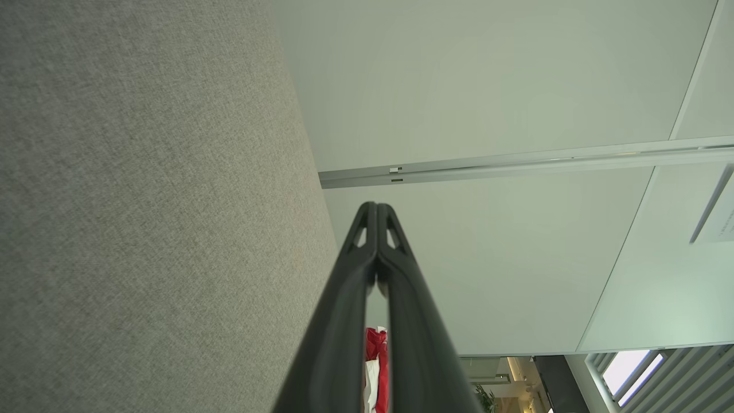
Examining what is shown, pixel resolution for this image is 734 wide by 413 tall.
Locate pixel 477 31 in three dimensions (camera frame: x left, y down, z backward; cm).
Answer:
(-23.5, -34.7, -58.2)

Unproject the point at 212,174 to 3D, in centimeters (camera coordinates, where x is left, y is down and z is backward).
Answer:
(11.2, -1.6, -20.3)

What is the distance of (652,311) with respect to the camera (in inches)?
35.11

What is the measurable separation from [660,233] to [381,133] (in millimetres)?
863

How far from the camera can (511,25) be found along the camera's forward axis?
0.57 metres

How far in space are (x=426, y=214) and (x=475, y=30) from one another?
18.59 inches

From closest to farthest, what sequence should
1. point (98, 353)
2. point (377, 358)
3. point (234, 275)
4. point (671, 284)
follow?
point (98, 353)
point (234, 275)
point (377, 358)
point (671, 284)

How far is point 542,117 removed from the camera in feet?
2.13

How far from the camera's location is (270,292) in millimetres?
268

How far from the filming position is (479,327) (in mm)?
1038

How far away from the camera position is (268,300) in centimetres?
26.5

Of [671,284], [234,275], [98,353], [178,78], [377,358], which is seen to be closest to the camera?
[98,353]

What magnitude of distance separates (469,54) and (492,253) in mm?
572

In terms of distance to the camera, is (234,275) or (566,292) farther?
(566,292)

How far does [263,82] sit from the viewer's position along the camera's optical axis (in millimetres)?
283

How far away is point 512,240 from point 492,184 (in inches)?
8.06

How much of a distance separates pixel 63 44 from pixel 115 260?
0.336 ft

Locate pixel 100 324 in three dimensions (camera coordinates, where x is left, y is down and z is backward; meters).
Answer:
(0.128, 0.062, -0.128)

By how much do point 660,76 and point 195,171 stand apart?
892 mm

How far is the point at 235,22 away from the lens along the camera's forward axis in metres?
0.24

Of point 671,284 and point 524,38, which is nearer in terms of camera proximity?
point 524,38

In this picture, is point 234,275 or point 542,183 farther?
point 542,183

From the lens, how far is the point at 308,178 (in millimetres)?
385
